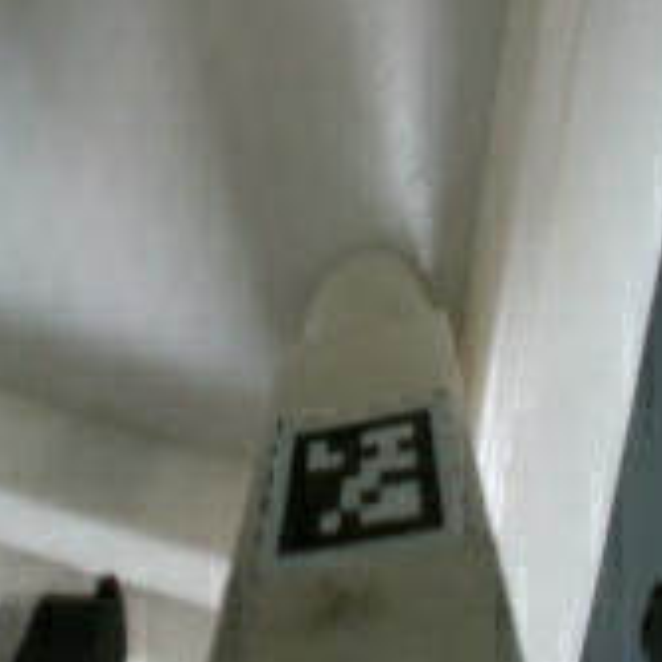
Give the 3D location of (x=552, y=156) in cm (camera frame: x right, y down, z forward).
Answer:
(3.9, -1.7, 10.9)

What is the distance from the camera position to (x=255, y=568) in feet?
0.24

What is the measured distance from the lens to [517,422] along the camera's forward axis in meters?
0.12

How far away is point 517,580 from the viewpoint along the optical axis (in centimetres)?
12.5

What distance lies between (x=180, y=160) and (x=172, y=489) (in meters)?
0.04

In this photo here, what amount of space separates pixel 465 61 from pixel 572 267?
0.04 meters

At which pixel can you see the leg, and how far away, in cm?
[378,505], 7.8 cm

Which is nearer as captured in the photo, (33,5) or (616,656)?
(33,5)

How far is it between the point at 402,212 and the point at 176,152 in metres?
0.05

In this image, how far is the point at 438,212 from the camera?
136 millimetres

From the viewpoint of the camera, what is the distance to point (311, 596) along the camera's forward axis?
0.227ft

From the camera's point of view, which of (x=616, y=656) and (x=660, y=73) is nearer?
(x=660, y=73)

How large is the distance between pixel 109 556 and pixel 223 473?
0.03 meters

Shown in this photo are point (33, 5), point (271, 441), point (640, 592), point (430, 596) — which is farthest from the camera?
point (640, 592)

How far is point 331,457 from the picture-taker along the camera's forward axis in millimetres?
87

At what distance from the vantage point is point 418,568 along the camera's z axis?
0.07m

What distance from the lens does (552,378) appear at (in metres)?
0.12

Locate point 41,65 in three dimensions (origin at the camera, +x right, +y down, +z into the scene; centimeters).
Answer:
(-6.1, -3.2, 13.4)
